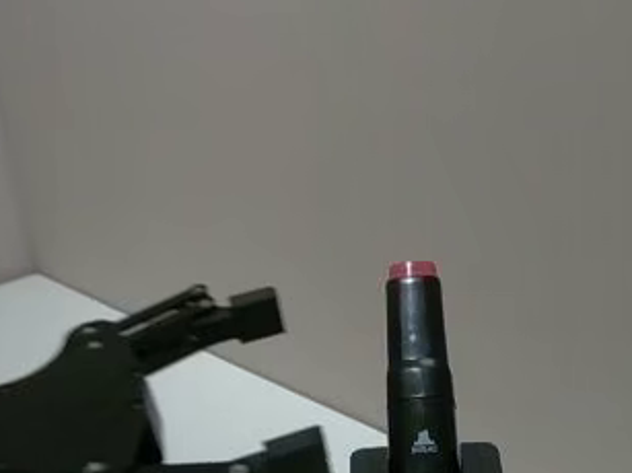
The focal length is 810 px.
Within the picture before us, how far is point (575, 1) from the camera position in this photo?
34.8cm

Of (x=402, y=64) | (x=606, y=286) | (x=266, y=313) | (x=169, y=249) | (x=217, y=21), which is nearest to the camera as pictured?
(x=266, y=313)

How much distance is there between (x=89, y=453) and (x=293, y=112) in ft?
1.019

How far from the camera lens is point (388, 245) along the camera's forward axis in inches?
19.32

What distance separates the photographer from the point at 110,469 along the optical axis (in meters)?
0.246

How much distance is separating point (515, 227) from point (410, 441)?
280 millimetres

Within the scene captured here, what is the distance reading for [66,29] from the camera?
0.715m

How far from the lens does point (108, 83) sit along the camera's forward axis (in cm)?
69.0

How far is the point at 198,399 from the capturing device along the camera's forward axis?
0.603 m

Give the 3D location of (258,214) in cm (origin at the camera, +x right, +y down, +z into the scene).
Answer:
(-3.9, -1.5, 58.2)

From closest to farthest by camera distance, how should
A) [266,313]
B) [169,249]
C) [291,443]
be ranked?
1. [291,443]
2. [266,313]
3. [169,249]

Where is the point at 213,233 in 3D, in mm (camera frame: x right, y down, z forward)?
(-77, -2, 634)

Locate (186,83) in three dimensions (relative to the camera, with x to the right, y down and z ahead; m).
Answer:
(-0.093, -0.112, 0.602)

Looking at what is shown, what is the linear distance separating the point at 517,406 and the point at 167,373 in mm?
303

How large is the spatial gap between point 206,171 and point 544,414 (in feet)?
1.020

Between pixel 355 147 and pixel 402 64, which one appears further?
pixel 355 147

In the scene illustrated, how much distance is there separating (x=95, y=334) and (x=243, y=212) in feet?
0.990

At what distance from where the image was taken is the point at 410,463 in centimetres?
14.8

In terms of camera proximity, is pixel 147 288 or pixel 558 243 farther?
pixel 147 288

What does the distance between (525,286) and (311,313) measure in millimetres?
188

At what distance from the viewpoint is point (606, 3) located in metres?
0.337

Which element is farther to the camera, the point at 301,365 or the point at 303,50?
the point at 301,365

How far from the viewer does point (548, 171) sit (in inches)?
15.24
